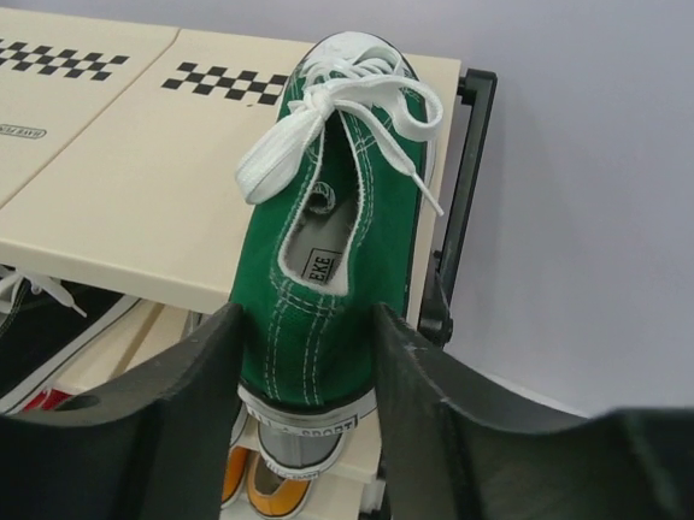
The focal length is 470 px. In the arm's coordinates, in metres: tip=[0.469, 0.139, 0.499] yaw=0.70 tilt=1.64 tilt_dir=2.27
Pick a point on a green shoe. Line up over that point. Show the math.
Green shoe: pixel (327, 252)
Where the gripper would land: (306, 313)
Error right in the image ≈ 0.007 m
Error up in the image ≈ 0.023 m
Image right, in the arm's axes = (cos(yaw), sin(yaw)) = (cos(0.70), sin(0.70)) = (0.765, 0.644)
Image up, in the arm's axes = (-sin(yaw), cos(yaw)) = (-0.644, 0.765)
Move = error right × image right + error up × image up = 0.007 × (0.765, 0.644) + 0.023 × (-0.644, 0.765) = (-0.009, 0.022) m
New position = tip + move = (0.469, 0.139) + (-0.009, 0.022) = (0.460, 0.161) m
Distance to move = √((-0.009)² + 0.022²) = 0.024 m
Already lined up (within 0.02 m)? 0.024 ≥ 0.02, so no
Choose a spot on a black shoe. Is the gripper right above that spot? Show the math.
Black shoe: pixel (22, 341)
Where the gripper would land: (306, 313)
Error right in the image ≈ -0.226 m
Error up in the image ≈ 0.116 m (measured parallel to the ground, though from here the point appears below the landing spot)
Image right, in the arm's axes = (cos(yaw), sin(yaw)) = (cos(0.70), sin(0.70)) = (0.765, 0.644)
Image up, in the arm's axes = (-sin(yaw), cos(yaw)) = (-0.644, 0.765)
Move = error right × image right + error up × image up = -0.226 × (0.765, 0.644) + 0.116 × (-0.644, 0.765) = (-0.248, -0.057) m
New position = tip + move = (0.469, 0.139) + (-0.248, -0.057) = (0.221, 0.082) m
Distance to move = √((-0.248)² + (-0.057)²) = 0.254 m
Lined up (within 0.02 m)? 0.254 ≥ 0.02, so no
